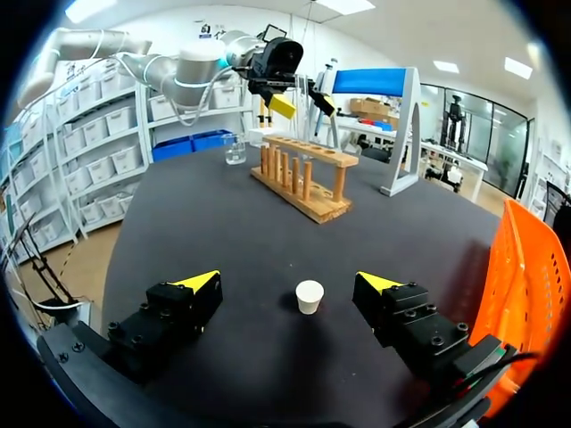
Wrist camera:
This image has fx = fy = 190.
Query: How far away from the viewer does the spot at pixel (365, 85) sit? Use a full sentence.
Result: The distance between the camera and the spot at pixel (365, 85) comes out to 338 mm.
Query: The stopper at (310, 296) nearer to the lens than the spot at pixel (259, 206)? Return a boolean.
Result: true
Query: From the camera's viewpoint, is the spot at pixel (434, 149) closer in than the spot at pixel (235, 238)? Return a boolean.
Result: false
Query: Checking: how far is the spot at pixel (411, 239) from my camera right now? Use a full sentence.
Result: The distance between the lens and the spot at pixel (411, 239) is 215 mm.
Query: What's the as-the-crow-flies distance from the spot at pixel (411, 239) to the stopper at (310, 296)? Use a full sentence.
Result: The Euclidean distance from the spot at pixel (411, 239) to the stopper at (310, 296) measures 176 mm.
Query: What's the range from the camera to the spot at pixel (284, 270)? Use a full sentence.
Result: From where the picture was taken, the spot at pixel (284, 270) is about 184 mm away.
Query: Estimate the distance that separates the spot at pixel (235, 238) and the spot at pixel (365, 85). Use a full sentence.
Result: The direct distance between the spot at pixel (235, 238) and the spot at pixel (365, 85) works out to 417 mm.
